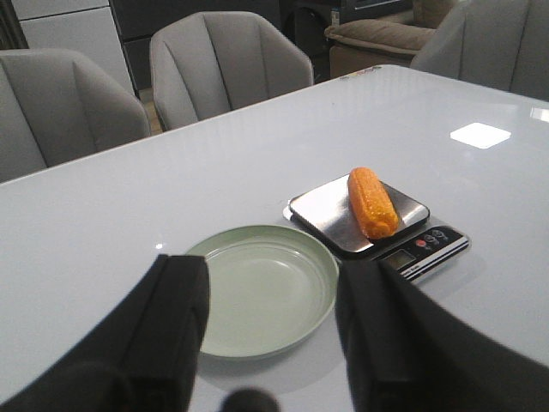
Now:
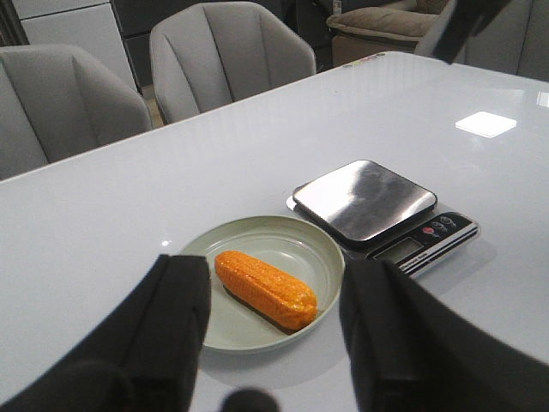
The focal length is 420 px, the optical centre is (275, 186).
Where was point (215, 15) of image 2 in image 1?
[215, 24]
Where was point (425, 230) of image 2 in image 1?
[417, 243]
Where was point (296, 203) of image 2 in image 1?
[292, 213]
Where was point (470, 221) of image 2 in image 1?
[461, 235]
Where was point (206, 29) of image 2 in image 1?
[206, 37]
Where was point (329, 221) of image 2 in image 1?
[325, 231]
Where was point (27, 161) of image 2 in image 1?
[25, 164]
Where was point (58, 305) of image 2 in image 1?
[56, 310]
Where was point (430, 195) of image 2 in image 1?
[422, 208]
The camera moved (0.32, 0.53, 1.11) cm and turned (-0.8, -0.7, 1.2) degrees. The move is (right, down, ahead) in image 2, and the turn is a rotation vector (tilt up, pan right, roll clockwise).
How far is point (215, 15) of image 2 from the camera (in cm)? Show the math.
Same point in image 1: (215, 24)
Lens distortion: small
With the camera's turn undone = (215, 24) rotated by (0.8, 0.7, -1.2) degrees = (216, 19)
Parallax in y = 19 - 15 = 4 px, too small to triangulate
Depth by eye: about 123.6 cm
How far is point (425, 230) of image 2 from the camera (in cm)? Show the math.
Same point in image 1: (417, 243)
Lens distortion: small
With the camera's turn undone = (417, 243) rotated by (0.8, 0.7, -1.2) degrees = (424, 234)
Parallax in y = 234 - 230 = 4 px, too small to triangulate
Depth by eye: about 48.1 cm
